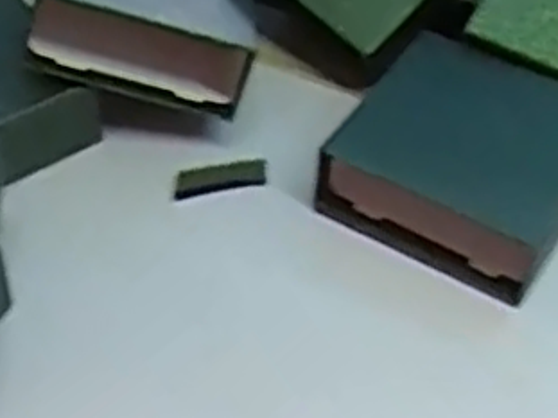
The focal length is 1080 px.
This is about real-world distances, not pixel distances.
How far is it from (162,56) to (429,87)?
0.368ft

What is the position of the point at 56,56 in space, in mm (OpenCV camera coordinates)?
(-93, -64, 447)

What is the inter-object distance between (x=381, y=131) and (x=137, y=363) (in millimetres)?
136

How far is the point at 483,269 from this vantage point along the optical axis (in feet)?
1.43

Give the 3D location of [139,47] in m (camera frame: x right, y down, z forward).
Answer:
(-0.058, -0.068, 0.451)

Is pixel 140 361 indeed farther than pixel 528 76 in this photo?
No

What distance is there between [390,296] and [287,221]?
53 millimetres

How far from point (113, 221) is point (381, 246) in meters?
0.11

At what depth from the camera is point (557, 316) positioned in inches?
16.86

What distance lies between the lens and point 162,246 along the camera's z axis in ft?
1.45

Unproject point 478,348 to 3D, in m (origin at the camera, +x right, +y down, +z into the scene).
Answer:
(0.076, 0.054, 0.424)

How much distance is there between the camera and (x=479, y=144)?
44.9cm

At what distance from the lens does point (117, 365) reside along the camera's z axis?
41.3 centimetres

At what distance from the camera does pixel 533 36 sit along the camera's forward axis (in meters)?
0.47

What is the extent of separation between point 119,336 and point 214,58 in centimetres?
12.5

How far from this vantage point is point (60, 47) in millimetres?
446

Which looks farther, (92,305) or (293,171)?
(293,171)

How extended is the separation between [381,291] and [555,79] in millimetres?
117

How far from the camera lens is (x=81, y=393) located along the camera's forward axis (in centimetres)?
40.7

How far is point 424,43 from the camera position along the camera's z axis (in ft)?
1.54
